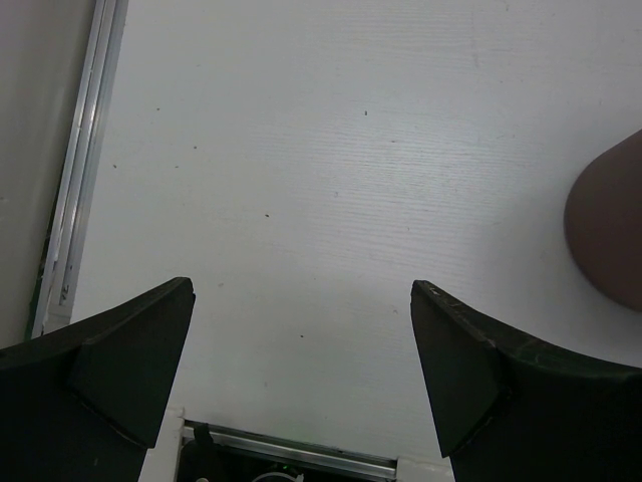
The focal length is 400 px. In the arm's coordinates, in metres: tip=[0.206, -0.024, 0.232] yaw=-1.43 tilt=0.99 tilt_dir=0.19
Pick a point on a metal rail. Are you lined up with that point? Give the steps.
Metal rail: at (76, 192)
Going straight down, the gripper lands at: (328, 288)
Offset right in the picture ≈ -0.277 m
Offset up in the picture ≈ 0.102 m
Picture right, in the arm's axes = (cos(yaw), sin(yaw)) = (cos(-1.43), sin(-1.43)) = (0.140, -0.990)
Picture up, in the arm's axes = (-sin(yaw), cos(yaw)) = (0.990, 0.140)
Move = offset right × picture right + offset up × picture up = -0.277 × (0.140, -0.990) + 0.102 × (0.990, 0.140) = (0.062, 0.289) m
New position = tip + move = (0.206, -0.024) + (0.062, 0.289) = (0.268, 0.265) m
Distance to move = √(0.062² + 0.289²) = 0.296 m
Lined up (within 0.02 m)? 0.296 ≥ 0.02, so no
